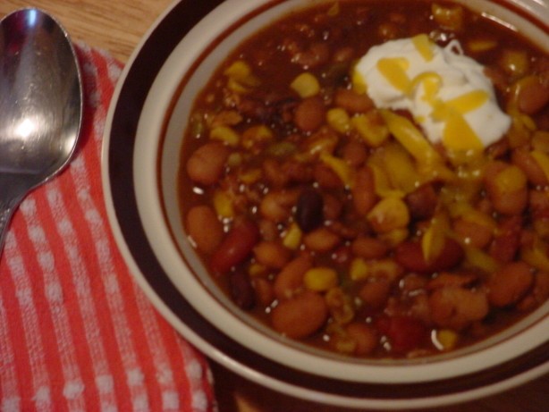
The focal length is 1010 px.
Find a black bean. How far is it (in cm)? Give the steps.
Position in the image: (309, 209)
Edge pixels: (308, 231), (311, 188)
Span in the image = √((311 - 308)² + (231 - 188)²) = 43 px
Real span ≈ 1.2 cm
Depth = focal length · real span / span in the image = 1010 · 1.2 / 43 = 28.2 cm
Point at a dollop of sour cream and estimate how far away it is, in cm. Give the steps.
Position in the image: (434, 91)
Edge pixels: (367, 52), (505, 130)
Span in the image = √((505 - 367)² + (130 - 52)²) = 159 px
Real span ≈ 4.6 cm
Depth = focal length · real span / span in the image = 1010 · 4.6 / 159 = 29.2 cm
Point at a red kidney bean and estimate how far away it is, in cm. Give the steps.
Position in the image: (418, 261)
Edge pixels: (395, 257), (462, 256)
Span in the image = √((462 - 395)² + (257 - 256)²) = 67 px
Real span ≈ 1.8 cm
Depth = focal length · real span / span in the image = 1010 · 1.8 / 67 = 27.1 cm
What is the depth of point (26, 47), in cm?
31.2
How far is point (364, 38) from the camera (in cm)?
31.4
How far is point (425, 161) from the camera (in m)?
0.282
